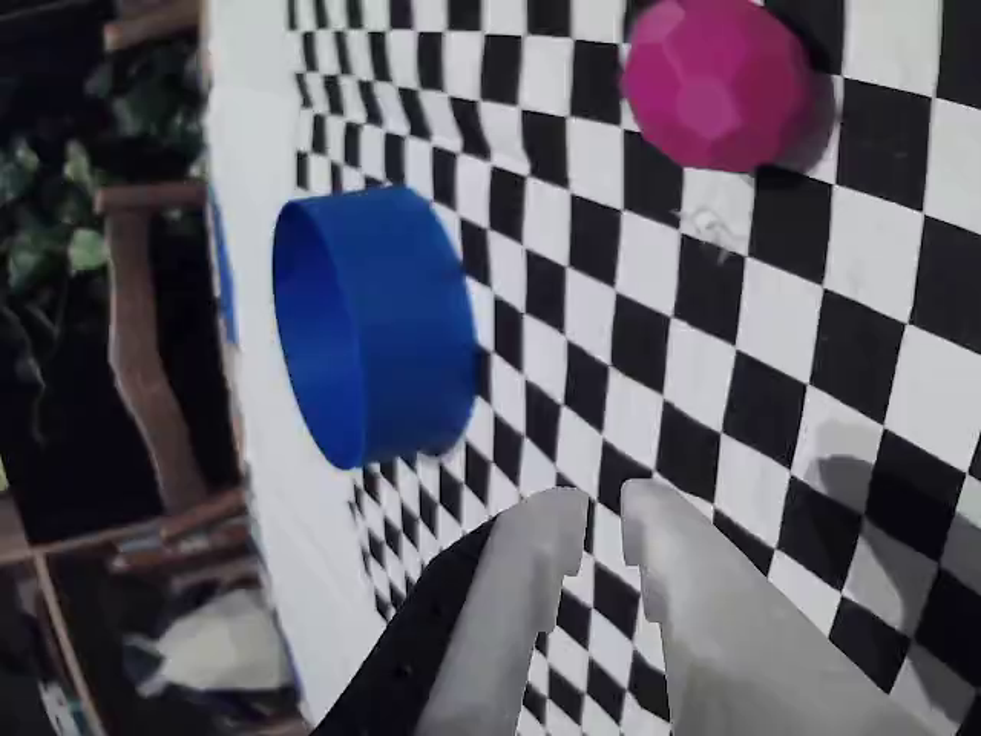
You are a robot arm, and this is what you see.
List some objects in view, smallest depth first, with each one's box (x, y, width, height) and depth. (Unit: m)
pink faceted ball: [622, 0, 192, 172], 0.123 m
blue cylindrical ring: [273, 187, 204, 282], 0.251 m
wooden chair: [95, 181, 112, 333], 0.765 m
green leafy plant: [0, 38, 202, 404], 0.870 m

